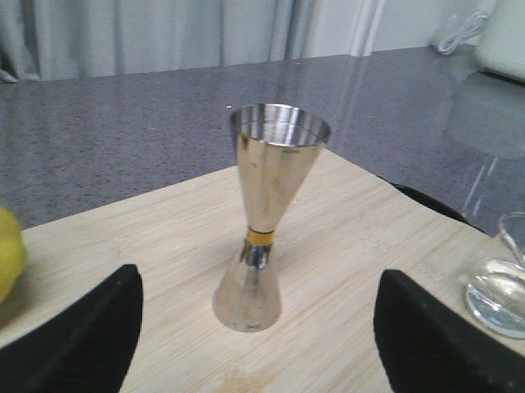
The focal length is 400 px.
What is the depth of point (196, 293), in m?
0.241
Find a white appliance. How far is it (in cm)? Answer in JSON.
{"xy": [500, 49], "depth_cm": 87.8}
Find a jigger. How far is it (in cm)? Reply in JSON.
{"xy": [272, 178], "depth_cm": 17.6}
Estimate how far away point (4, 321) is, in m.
0.207
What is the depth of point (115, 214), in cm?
29.3
